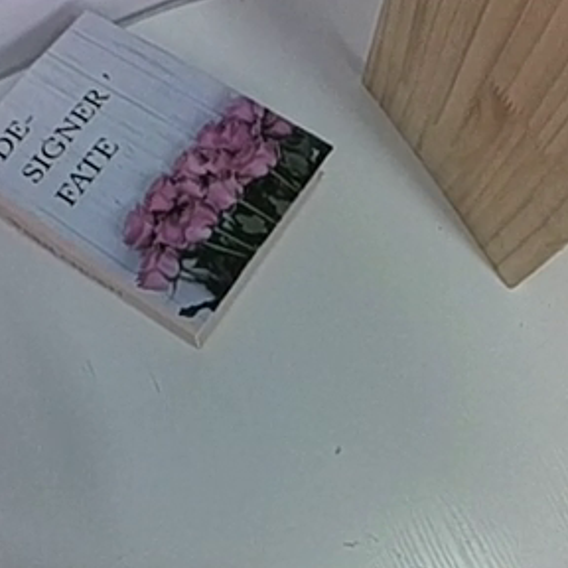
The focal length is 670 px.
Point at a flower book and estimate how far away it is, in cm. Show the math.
Pixel: (144, 172)
Edge pixels: (71, 263), (200, 69)
Apparent size = sqrt((200 - 71)^2 + (263 - 69)^2) = 233 px
Actual size: about 15.8 cm
Depth = focal length * actual size / apparent size = 670 * 15.8 / 233 = 45.4 cm
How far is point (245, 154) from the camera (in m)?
0.43
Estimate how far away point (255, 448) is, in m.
0.43
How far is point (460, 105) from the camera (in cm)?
40.2
